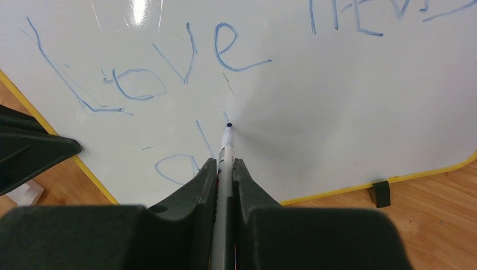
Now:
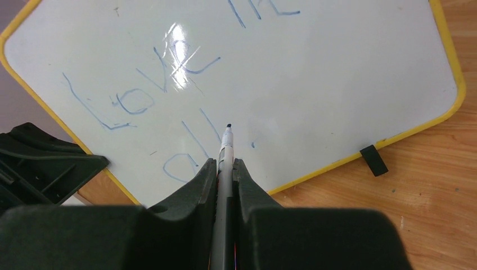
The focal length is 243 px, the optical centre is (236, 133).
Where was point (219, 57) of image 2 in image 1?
[270, 59]
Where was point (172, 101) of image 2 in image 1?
[192, 95]
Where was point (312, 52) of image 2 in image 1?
[374, 81]
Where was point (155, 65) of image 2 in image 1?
[182, 47]
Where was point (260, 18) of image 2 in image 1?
[337, 29]
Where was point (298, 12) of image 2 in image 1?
[381, 34]
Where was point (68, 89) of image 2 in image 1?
[34, 45]
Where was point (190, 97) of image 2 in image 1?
[218, 95]
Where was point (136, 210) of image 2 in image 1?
on the gripper
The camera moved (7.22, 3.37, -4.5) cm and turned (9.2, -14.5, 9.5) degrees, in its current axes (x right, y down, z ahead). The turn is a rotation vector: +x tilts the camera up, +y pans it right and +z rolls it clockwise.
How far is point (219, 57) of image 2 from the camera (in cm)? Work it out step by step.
Same point in image 1: (270, 59)
Lens distortion: small
With the camera's turn undone = (270, 59) rotated by (-9.2, 14.5, -9.5) degrees = (323, 87)
Shift in x = 323 - 219 = 104 px
Pixels from centre = 323 - 236 = 87 px
Depth = (focal length * move right - pixels from centre * move ahead) / shift = (243 * 7.22 - 87 * (-4.5)) / 104 = (1754.46 - (-391.5)) / 104 = 2145.96 / 104 = 20.6 cm
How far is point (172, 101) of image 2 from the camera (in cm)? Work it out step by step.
Same point in image 1: (192, 95)
Lens distortion: small
With the camera's turn undone = (192, 95) rotated by (-9.2, 14.5, -9.5) degrees = (252, 137)
Shift in x = 252 - 172 = 80 px
Pixels from centre = 252 - 236 = 16 px
Depth = (focal length * move right - pixels from centre * move ahead) / shift = (243 * 7.22 - 16 * (-4.5)) / 80 = (1754.46 - (-72)) / 80 = 1826.46 / 80 = 22.8 cm
